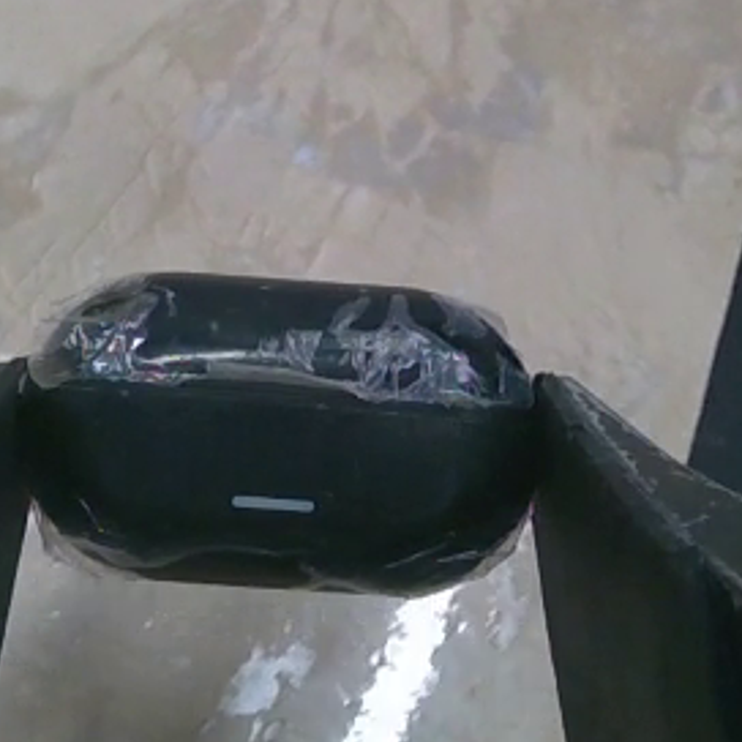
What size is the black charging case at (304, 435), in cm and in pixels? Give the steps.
Physical size ≈ 6.5 cm
Edges: (19, 417), (534, 450)
Size in the image = √((534 - 19)² + (450 - 417)²) = 516 px
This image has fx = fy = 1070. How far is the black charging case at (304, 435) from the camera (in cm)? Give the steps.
Depth = focal length · physical size / size in the image = 1070 · 6.5 / 516 = 13.5 cm
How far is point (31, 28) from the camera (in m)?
0.280
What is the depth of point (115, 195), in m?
0.259
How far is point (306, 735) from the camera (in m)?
0.204
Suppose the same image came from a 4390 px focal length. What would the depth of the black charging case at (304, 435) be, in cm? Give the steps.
Depth = focal length · physical size / size in the image = 4390 · 6.5 / 516 = 55.3 cm
